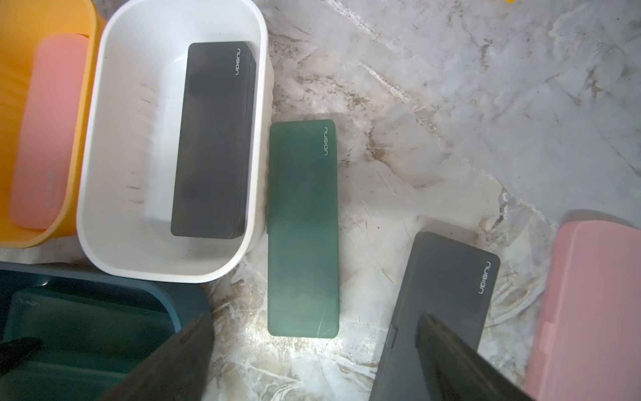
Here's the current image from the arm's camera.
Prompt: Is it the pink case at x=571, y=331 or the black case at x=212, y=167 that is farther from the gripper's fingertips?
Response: the pink case

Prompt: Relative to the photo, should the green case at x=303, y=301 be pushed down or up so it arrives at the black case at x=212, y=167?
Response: up

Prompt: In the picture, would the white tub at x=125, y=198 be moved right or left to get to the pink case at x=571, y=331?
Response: right

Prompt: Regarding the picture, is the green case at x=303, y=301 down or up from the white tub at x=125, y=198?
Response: down

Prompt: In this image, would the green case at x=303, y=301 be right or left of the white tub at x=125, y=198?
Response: right

